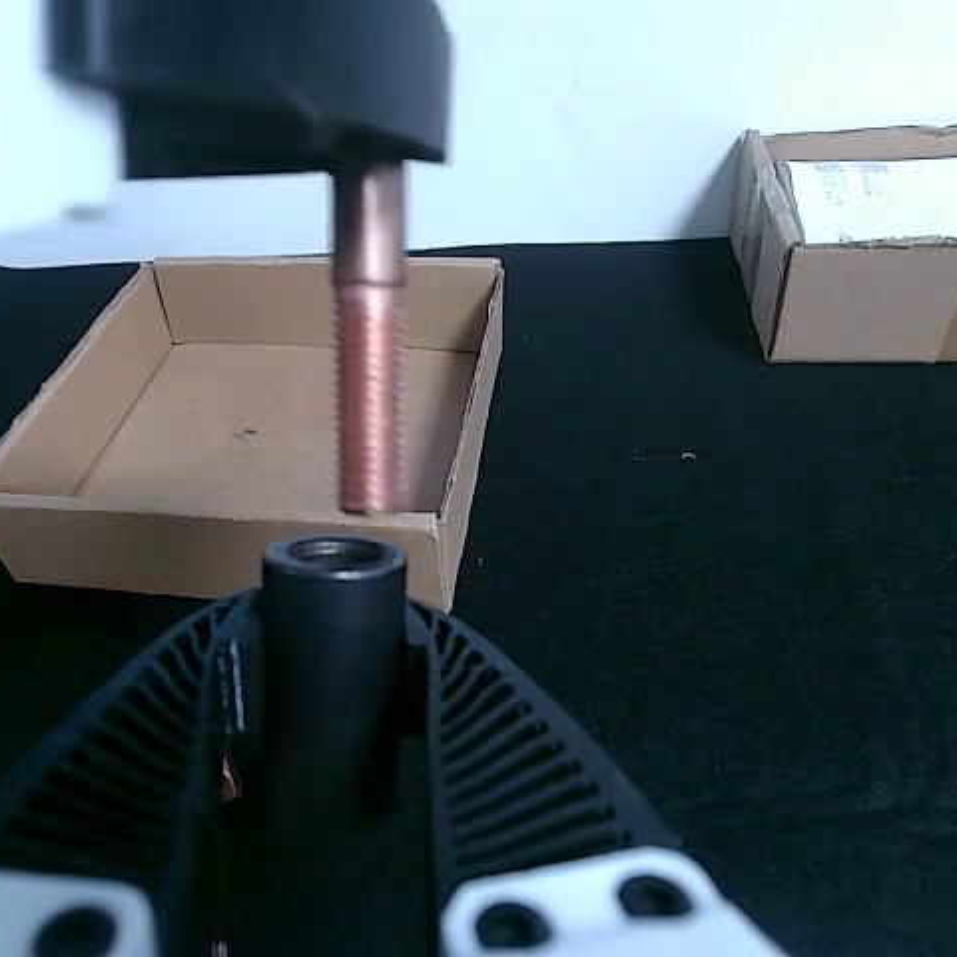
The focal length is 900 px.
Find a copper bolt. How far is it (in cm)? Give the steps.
Location: (367, 190)
Edge pixels: (368, 162), (370, 513)
Apparent span = √((370 − 368)² + (513 − 162)²) = 351 px
Actual span ≈ 4.4 cm
Distance from the camera = focal length × actual span / apparent span = 900 × 4.4 / 351 = 11.3 cm
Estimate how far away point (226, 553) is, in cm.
28.1
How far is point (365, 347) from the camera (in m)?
0.12
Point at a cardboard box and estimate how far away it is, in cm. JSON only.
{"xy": [172, 449], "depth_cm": 35.8}
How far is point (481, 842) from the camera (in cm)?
8.6
